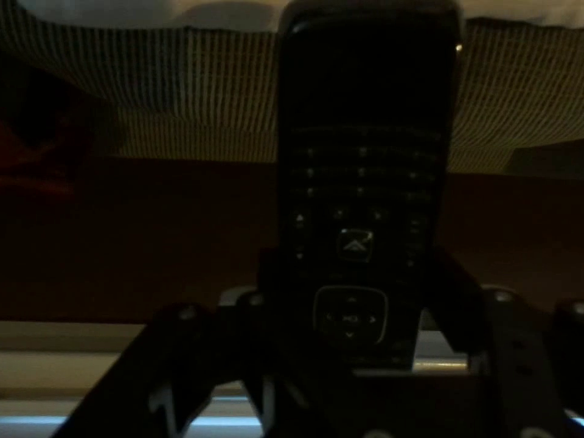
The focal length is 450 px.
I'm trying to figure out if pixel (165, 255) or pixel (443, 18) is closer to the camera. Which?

Pixel (443, 18).

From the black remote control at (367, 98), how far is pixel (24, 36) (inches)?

Around 9.0 inches.

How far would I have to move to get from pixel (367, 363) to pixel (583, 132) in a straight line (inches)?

Around 11.7 inches.

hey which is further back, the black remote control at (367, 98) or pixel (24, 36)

Pixel (24, 36).

